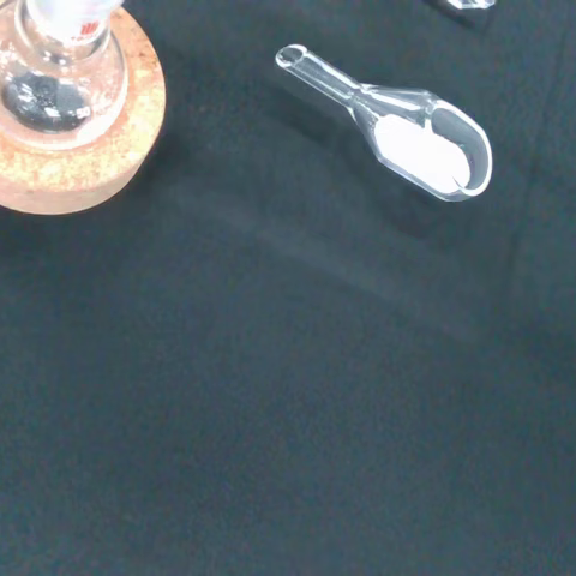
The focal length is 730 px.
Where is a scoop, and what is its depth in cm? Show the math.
Pixel: (409, 133)
Edges: (279, 51), (490, 179)
Size in pixels = √((490 - 279)² + (179 - 51)²) = 247 px
Actual size ≈ 10.8 cm
Distance = focal length · actual size / size in pixels = 730 · 10.8 / 247 = 31.9 cm
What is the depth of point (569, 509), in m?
0.330
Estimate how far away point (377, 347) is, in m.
0.308
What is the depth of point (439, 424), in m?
0.313
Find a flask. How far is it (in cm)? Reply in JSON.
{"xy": [47, 72], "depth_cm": 22.9}
